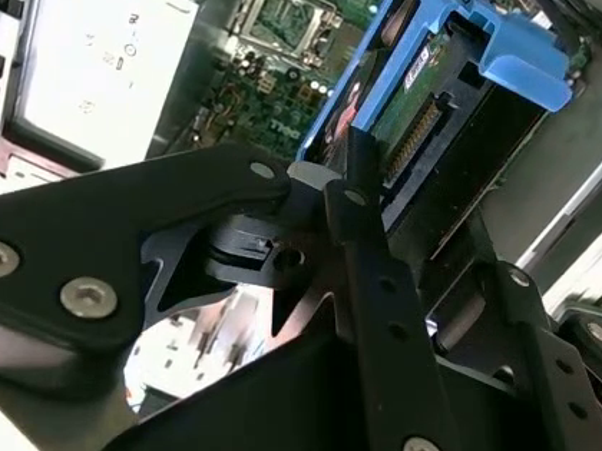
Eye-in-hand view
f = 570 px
Input: How far is the spot at pixel (212,215) from me, looking through this camera? Tell me briefly.
Output: Depth: 97 millimetres.
Input: At what distance from the camera does the spot at pixel (37,153) appear? Answer in a sentence.
Output: It's about 359 millimetres away.
Input: Looking at this photo, what's the depth of the spot at pixel (505,43)? Tell me briefly.
Output: Maybe 114 millimetres.
Input: What is the distance between the camera and the spot at pixel (522,89)? Tell me briefly.
Output: Looks like 115 millimetres.
Input: Please report the distance between the lens and the spot at pixel (22,0). Tell me briefly.
Output: Somewhere near 302 millimetres.
